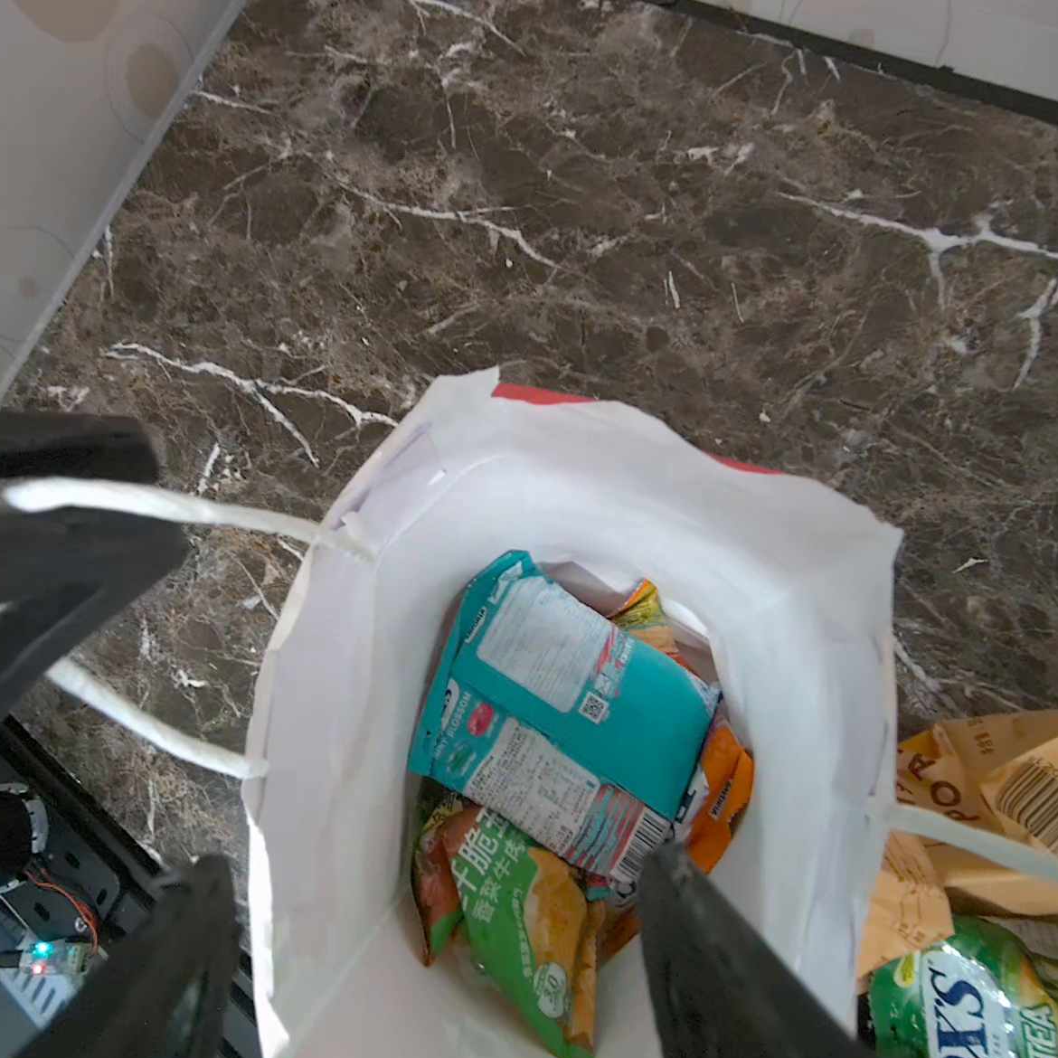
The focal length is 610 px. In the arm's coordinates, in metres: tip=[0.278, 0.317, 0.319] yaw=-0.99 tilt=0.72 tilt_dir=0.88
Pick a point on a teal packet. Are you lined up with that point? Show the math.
Teal packet: pixel (560, 694)
Where the gripper would land, going straight down: (547, 738)
Gap right in the picture ≈ 0.008 m
Gap up in the picture ≈ 0.021 m
Picture right, in the arm's axes = (cos(yaw), sin(yaw)) = (cos(-0.99), sin(-0.99)) = (0.549, -0.836)
Picture up, in the arm's axes = (-sin(yaw), cos(yaw)) = (0.836, 0.549)
Move = gap right × picture right + gap up × picture up = 0.008 × (0.549, -0.836) + 0.021 × (0.836, 0.549) = (0.022, 0.005) m
Goal = tip + move = (0.278, 0.317) + (0.022, 0.005) = (0.300, 0.322) m
Length of the move = √(0.022² + 0.005²) = 0.023 m
Lined up (within 0.02 m)? 0.023 ≥ 0.02, so no
